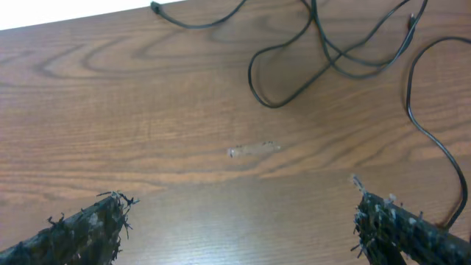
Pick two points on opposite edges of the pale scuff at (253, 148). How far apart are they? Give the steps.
Real size ≈ 8.5 cm
Edges: (226, 152), (280, 145)
Size in the image = √((280 − 226)² + (152 − 145)²) = 54 px
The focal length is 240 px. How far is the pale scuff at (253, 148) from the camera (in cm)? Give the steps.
Depth = focal length × real size ÷ size in the image = 240 × 8.5 ÷ 54 = 37.8 cm
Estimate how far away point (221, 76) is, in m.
0.411
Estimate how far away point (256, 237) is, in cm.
34.1
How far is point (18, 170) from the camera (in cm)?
40.2
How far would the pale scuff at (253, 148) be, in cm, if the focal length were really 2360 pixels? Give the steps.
Depth = focal length × real size ÷ size in the image = 2360 × 8.5 ÷ 54 = 371.5 cm
